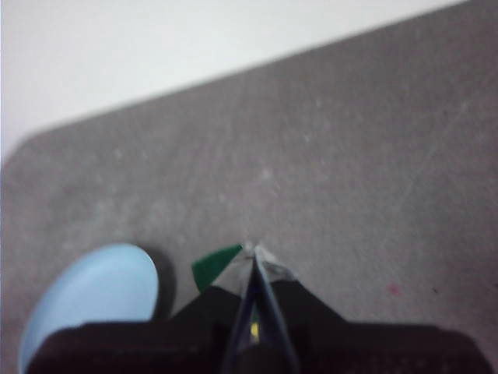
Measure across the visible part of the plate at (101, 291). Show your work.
Real span ≈ 19.8 cm
Opposite edges: (26, 325), (156, 270)
Span in the image = √((156 - 26)² + (325 - 270)²) = 141 px
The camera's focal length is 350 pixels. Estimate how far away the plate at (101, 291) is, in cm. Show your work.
Depth = focal length · real span / span in the image = 350 · 19.8 / 141 = 49.1 cm
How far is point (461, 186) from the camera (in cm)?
39.0
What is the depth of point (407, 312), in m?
0.332
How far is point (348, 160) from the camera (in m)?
0.478
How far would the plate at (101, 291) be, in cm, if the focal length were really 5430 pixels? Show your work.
Depth = focal length · real span / span in the image = 5430 · 19.8 / 141 = 762.5 cm
